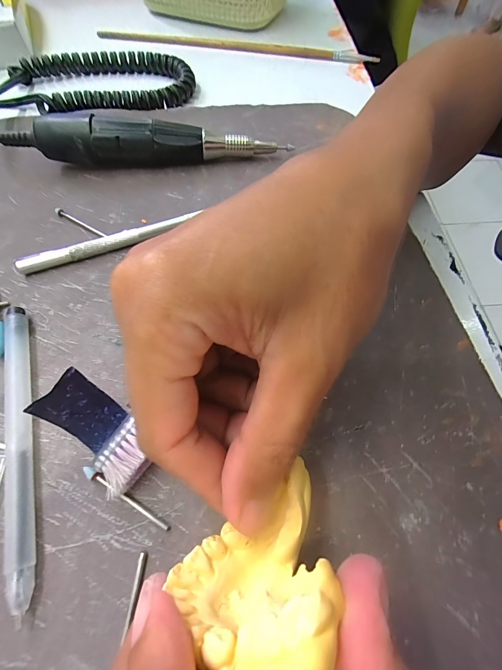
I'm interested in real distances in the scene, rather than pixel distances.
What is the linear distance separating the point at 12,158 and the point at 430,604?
344 millimetres

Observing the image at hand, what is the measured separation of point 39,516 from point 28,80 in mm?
342

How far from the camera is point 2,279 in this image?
17.4 centimetres

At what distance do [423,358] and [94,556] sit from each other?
16.7 cm

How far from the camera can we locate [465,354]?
6.14 inches

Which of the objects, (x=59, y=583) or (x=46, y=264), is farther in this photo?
(x=46, y=264)

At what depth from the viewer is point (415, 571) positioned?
115 mm

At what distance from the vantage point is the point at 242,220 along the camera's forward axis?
0.08m

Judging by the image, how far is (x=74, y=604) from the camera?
109 mm

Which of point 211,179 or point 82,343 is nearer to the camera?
point 82,343

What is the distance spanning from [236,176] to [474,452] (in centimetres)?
21.1

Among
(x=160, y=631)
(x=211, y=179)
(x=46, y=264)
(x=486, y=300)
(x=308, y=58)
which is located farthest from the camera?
(x=486, y=300)

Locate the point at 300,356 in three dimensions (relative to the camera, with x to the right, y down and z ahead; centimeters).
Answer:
(1.4, 0.6, 8.5)

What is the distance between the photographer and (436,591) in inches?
4.41

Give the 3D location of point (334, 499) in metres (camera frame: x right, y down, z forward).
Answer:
(0.034, 0.067, 0.126)

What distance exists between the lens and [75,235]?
0.625ft

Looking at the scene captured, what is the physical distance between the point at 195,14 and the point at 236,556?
46.0 centimetres

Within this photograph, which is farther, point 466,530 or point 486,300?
point 486,300

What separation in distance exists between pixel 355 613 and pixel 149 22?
50.6 centimetres

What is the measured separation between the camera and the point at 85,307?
0.17 metres

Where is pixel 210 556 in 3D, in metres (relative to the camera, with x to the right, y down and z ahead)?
(-0.012, 0.068, 0.094)

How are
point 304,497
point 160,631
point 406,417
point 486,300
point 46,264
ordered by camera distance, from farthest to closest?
1. point 486,300
2. point 46,264
3. point 406,417
4. point 304,497
5. point 160,631

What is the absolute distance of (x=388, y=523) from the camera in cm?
12.2
